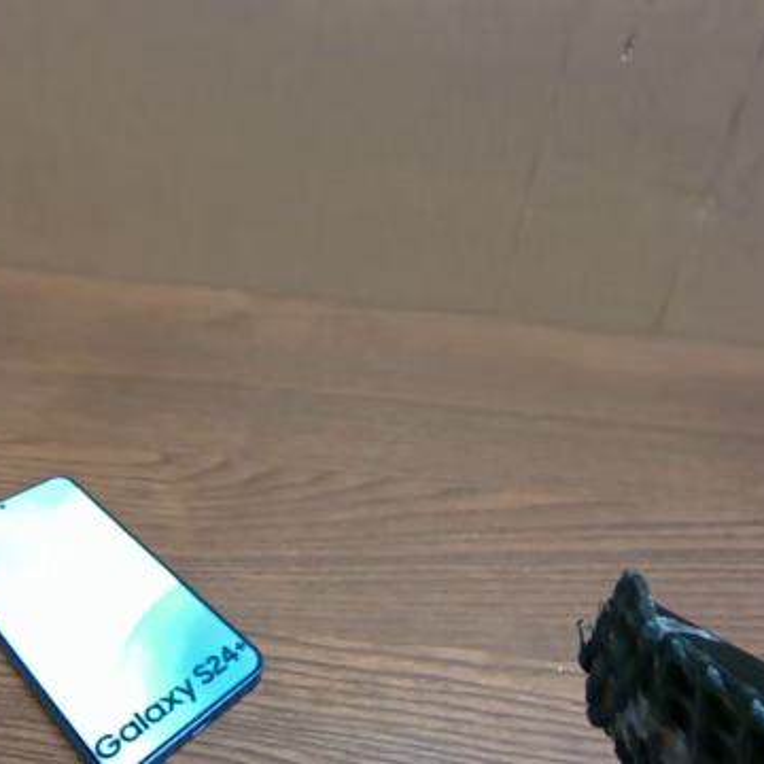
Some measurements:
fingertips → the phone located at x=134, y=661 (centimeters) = 19.9
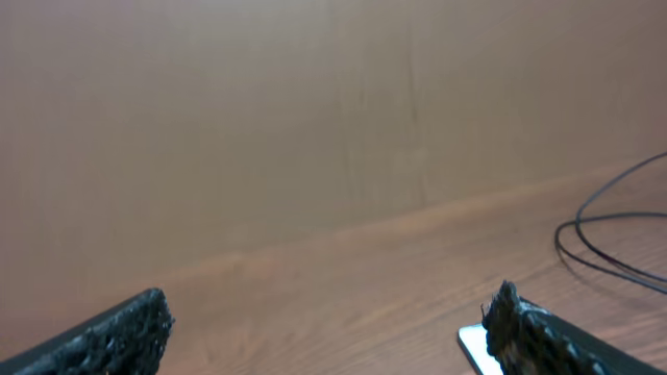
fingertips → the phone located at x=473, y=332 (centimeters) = 31.4
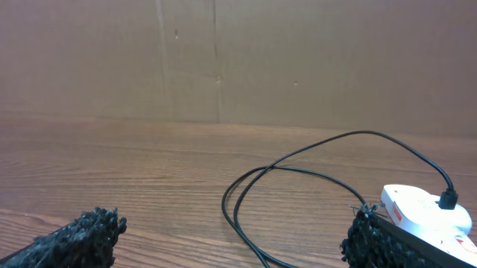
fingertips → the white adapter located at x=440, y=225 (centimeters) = 27.9
